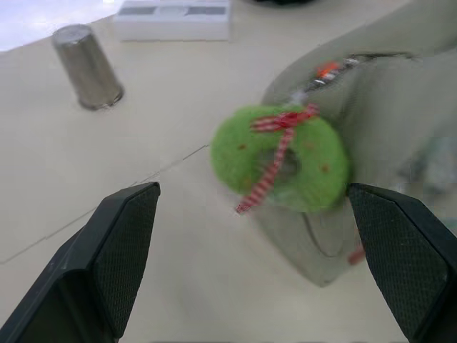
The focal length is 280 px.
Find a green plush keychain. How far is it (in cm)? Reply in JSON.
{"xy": [305, 143], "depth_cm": 13.4}
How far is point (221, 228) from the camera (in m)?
0.25
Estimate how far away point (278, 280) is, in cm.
21.9
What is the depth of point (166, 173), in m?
0.29
